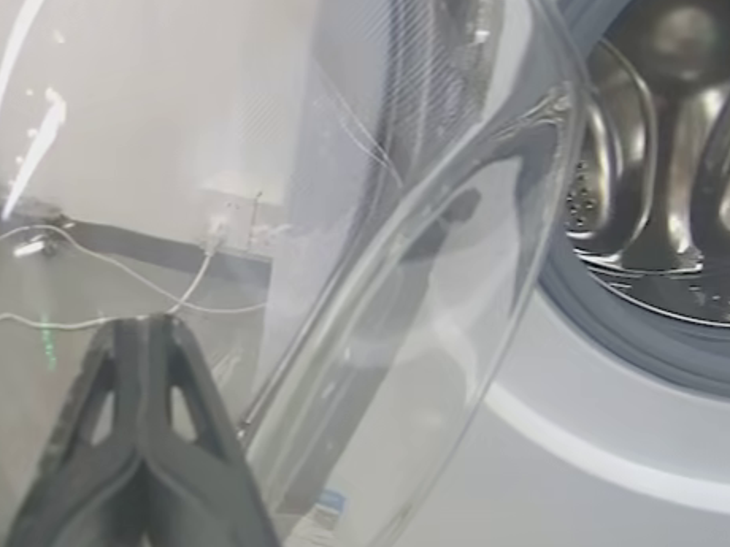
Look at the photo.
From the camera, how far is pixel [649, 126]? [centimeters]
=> ~87.7 cm
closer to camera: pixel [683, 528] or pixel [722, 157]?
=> pixel [683, 528]
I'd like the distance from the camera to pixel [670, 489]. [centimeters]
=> ~60.3 cm
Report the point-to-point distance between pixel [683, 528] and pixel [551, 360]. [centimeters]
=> ~15.4 cm
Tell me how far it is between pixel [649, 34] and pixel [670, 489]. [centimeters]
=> ~45.6 cm
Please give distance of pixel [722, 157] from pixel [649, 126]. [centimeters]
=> ~7.8 cm
